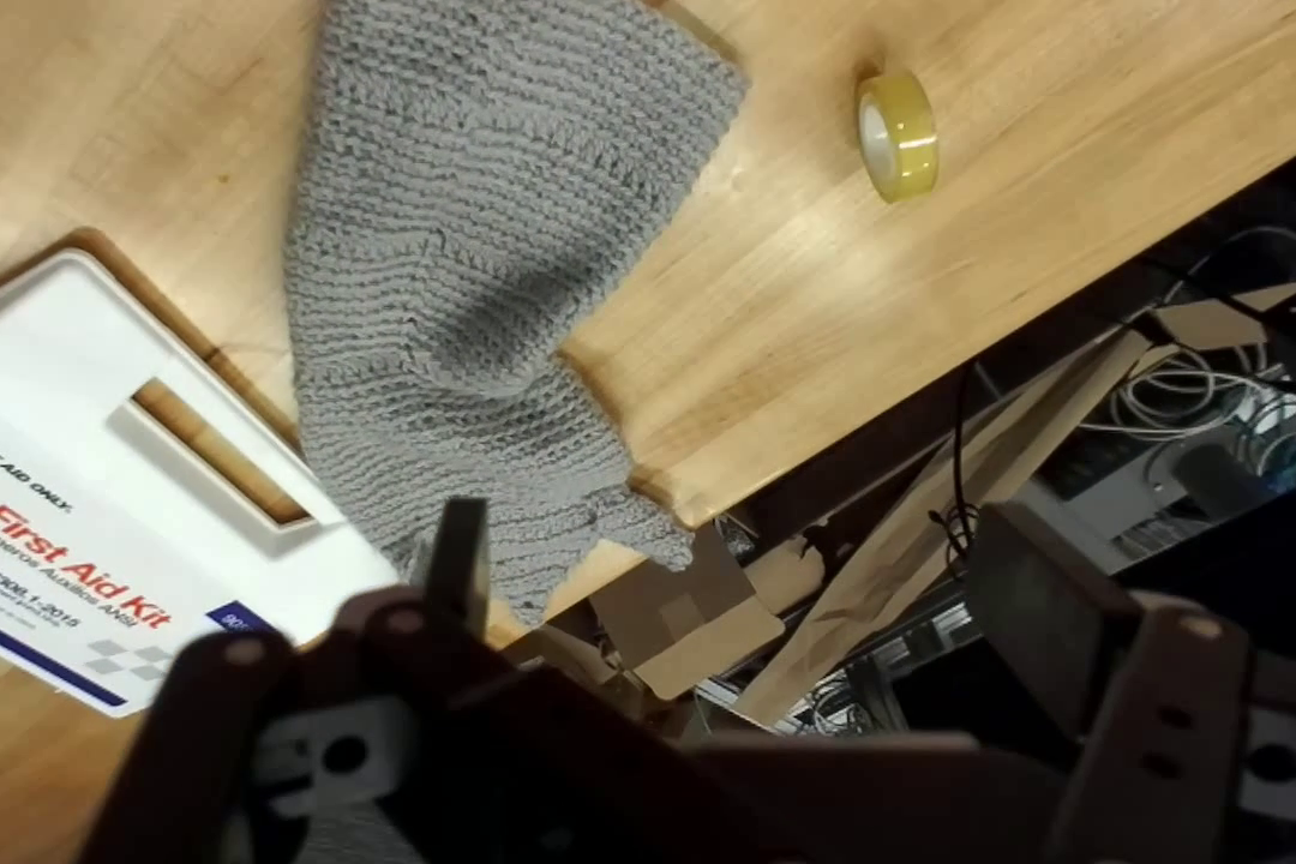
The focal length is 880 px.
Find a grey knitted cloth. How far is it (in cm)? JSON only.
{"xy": [471, 241], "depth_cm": 34.6}
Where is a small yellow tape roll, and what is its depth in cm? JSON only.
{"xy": [899, 136], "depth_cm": 30.1}
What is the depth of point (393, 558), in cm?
45.0
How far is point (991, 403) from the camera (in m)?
1.584
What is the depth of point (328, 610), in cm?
46.8
